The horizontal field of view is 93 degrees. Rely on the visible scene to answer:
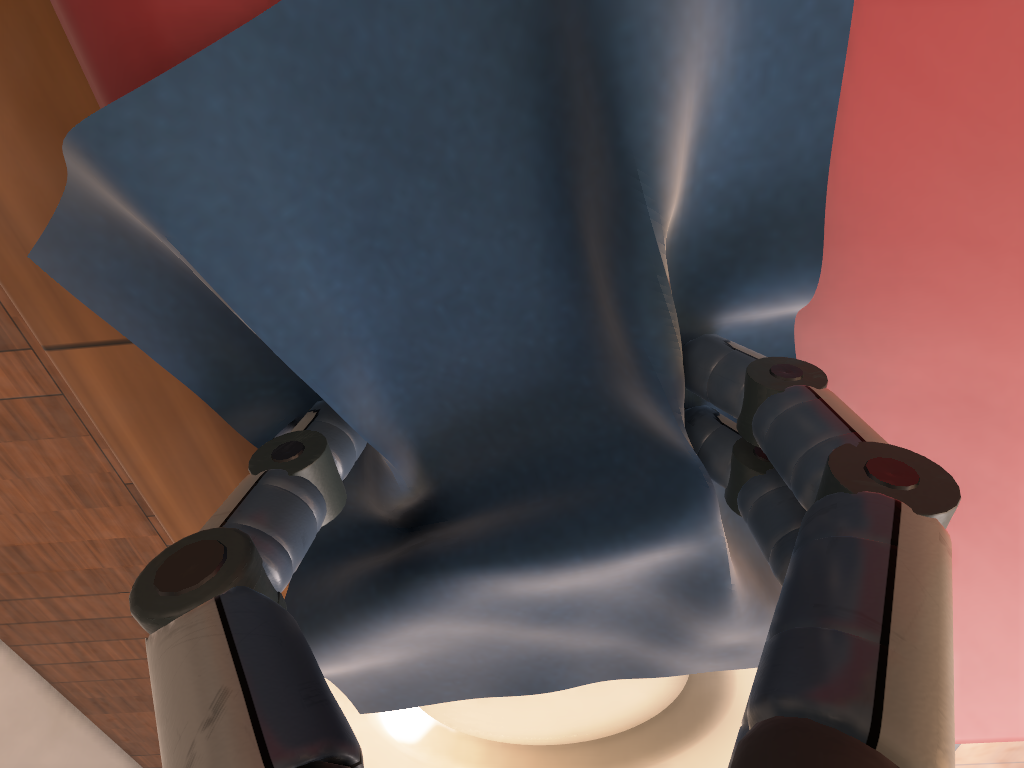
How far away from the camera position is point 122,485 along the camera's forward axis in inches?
50.55

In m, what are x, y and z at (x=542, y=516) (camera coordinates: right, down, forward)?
(0.008, 0.033, 0.120)

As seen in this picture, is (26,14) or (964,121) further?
(26,14)

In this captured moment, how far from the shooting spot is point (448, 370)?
117 mm

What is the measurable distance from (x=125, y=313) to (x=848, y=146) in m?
0.155

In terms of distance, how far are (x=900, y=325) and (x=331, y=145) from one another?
0.425ft

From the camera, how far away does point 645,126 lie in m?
0.078

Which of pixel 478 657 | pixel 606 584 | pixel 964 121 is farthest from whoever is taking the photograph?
pixel 478 657

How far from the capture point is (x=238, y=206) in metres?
0.090

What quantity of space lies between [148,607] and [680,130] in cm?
11.1

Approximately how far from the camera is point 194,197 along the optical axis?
0.280 feet

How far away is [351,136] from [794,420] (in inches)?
3.69

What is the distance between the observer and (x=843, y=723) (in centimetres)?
4.2

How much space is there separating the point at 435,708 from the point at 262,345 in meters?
0.162

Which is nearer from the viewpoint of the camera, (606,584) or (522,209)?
(522,209)

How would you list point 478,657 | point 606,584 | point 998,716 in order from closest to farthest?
point 606,584 < point 478,657 < point 998,716

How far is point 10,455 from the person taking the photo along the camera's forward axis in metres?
1.231

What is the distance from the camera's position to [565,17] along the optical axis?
7.7cm

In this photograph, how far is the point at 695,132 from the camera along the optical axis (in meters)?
0.088

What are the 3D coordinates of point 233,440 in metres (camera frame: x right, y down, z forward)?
(-0.129, 0.026, 0.224)

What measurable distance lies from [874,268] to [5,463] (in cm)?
180.5

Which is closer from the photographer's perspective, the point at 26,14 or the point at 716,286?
the point at 716,286

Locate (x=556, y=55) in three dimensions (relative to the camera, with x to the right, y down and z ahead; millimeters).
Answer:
(7, -55, 81)
